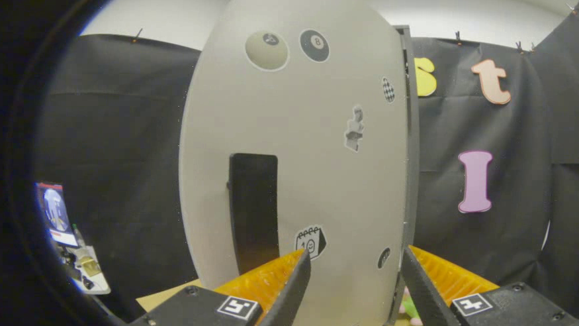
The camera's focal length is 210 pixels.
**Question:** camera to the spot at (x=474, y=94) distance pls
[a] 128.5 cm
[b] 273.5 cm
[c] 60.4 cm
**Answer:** c

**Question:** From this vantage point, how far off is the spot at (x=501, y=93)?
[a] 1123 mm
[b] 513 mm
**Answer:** b

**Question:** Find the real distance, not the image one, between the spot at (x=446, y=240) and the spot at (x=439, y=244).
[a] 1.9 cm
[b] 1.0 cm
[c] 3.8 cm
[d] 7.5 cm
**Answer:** c

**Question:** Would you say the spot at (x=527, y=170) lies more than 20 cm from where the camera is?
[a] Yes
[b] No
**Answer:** a

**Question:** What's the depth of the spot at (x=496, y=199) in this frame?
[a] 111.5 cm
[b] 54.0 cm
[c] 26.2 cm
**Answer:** b

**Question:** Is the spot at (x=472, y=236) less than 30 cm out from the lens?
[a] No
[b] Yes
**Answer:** a

